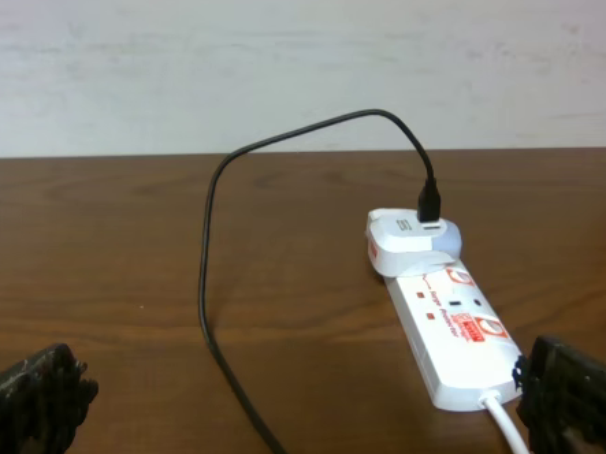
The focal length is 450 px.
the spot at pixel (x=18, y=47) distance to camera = 0.510 metres
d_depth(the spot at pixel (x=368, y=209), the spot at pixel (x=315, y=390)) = 0.188 metres
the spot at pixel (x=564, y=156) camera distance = 0.600 metres
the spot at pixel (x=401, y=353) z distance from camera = 0.309 metres
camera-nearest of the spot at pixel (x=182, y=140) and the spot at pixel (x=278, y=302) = The spot at pixel (x=278, y=302)
